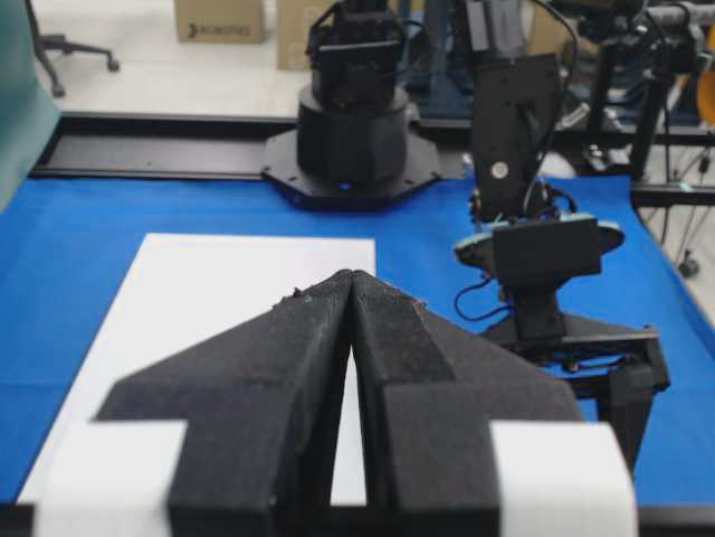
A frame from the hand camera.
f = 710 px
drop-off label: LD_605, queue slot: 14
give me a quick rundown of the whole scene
A black gripper with white patches points out over a blue-covered work surface with a white rectangular sheet lying on it. Another black robot arm with cables stands on the right, and a black base is mounted at the far edge. Behind that is a pale floor with cardboard boxes and part of a wheeled chair.
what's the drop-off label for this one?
The drop-off label is LD_605.
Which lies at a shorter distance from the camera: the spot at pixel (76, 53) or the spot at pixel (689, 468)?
the spot at pixel (689, 468)
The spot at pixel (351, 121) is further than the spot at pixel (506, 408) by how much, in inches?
25.3 inches
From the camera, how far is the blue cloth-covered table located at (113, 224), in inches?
28.1 inches
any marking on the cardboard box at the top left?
Yes, it has dark printed lettering with a logo beside it, too blurry to read for certain.
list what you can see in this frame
A black two-finger gripper, a white sheet on a blue surface, black robot arm parts, cables, cardboard boxes and part of a wheeled chair base.
